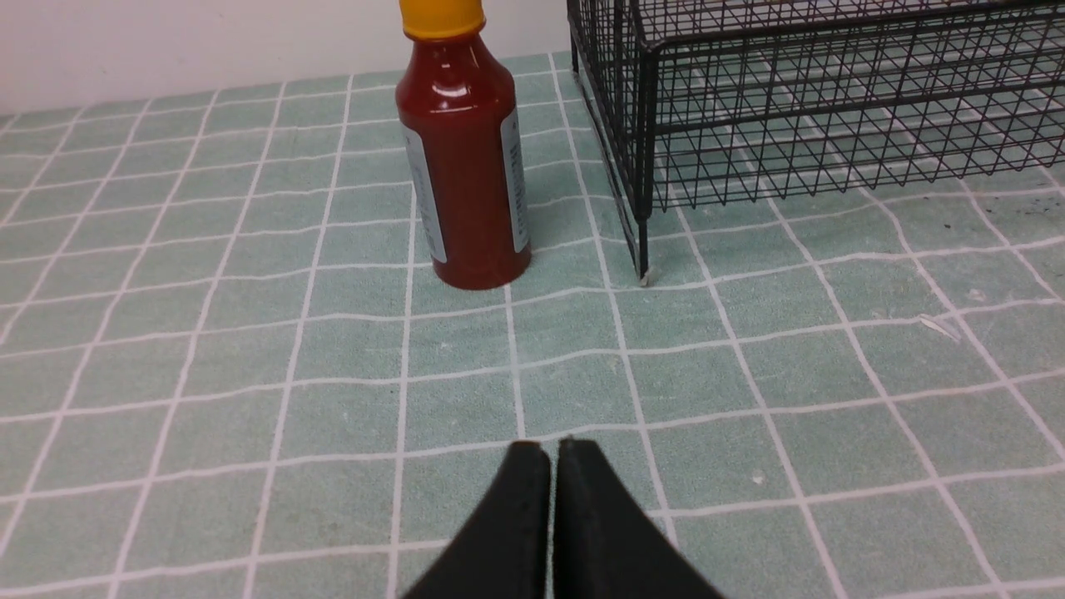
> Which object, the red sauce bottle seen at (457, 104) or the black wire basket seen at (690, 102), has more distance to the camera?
black wire basket
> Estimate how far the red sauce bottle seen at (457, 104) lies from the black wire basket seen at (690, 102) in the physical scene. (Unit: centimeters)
22.5
